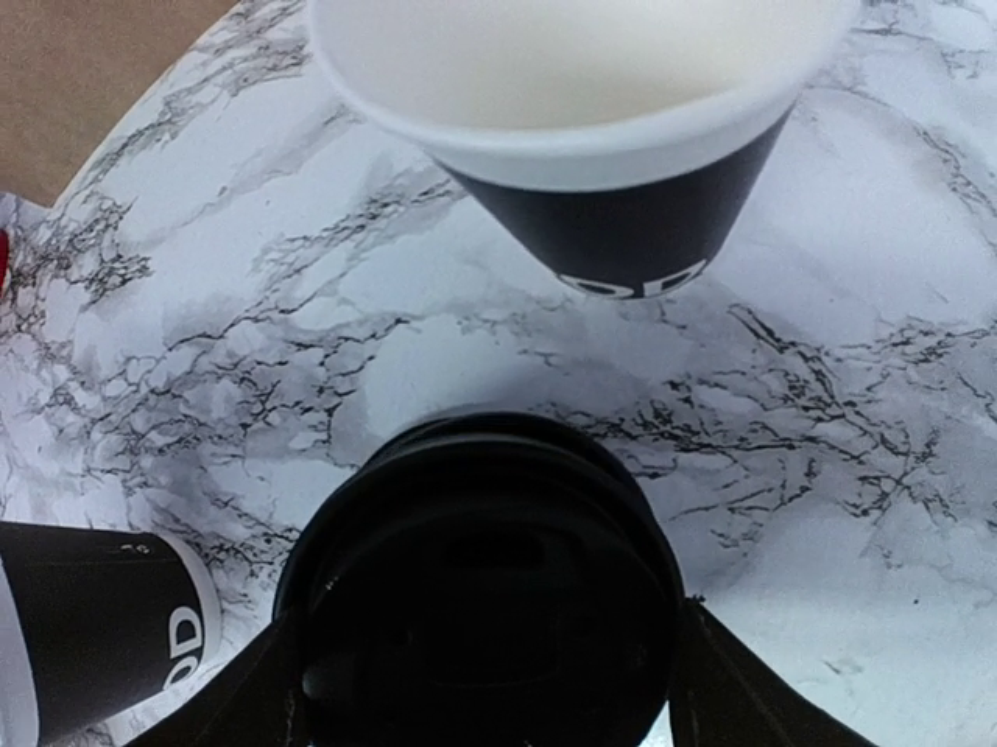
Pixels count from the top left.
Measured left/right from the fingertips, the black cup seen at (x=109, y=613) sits 0.122m left.
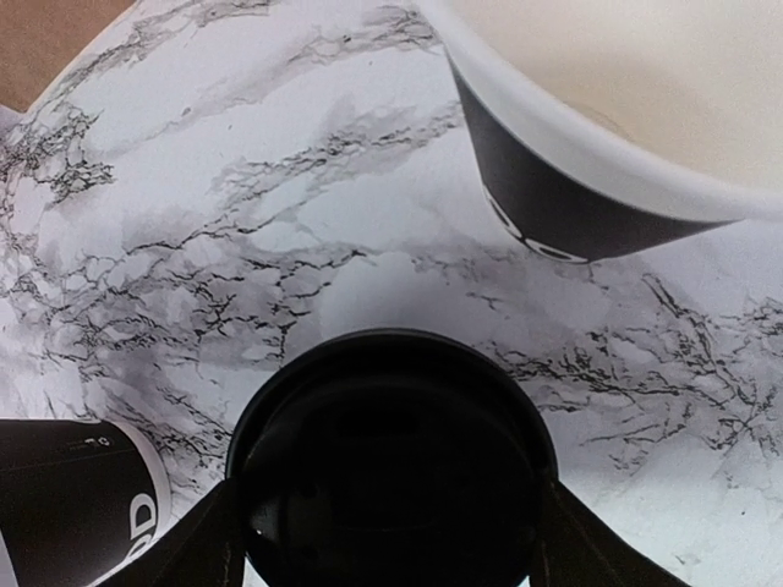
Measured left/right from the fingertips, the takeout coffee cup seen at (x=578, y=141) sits 0.020m right.
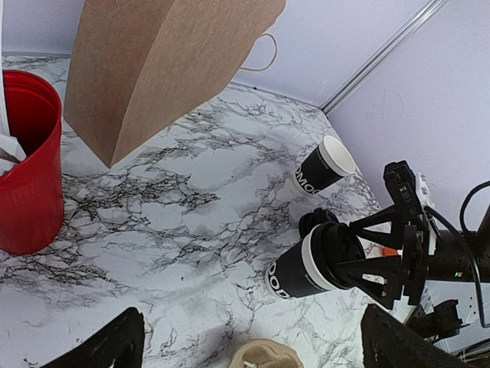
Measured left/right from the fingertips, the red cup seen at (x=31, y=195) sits 0.161m left.
